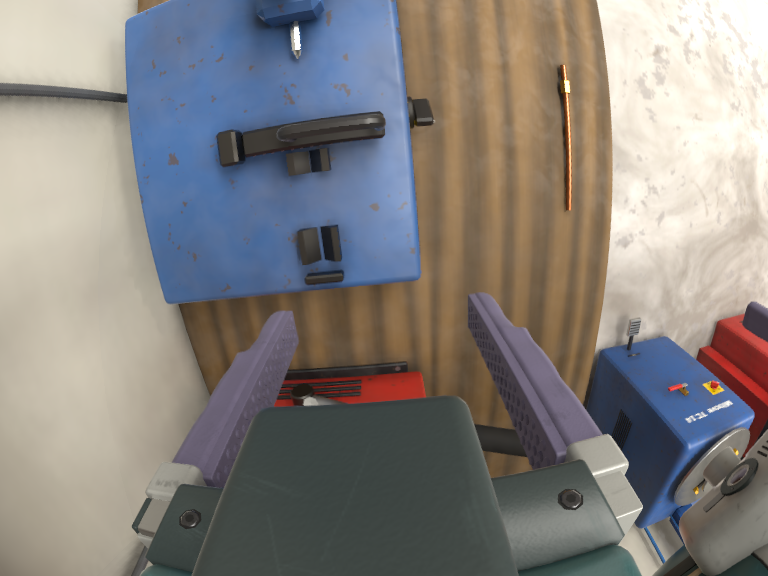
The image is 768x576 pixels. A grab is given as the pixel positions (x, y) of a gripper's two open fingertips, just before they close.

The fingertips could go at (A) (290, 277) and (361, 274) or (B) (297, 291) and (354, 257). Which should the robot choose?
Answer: A

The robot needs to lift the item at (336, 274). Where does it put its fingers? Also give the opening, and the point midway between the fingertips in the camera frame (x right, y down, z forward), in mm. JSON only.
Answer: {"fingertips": [[323, 260], [327, 289]], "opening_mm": 31, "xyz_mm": [-61, -13, 372]}

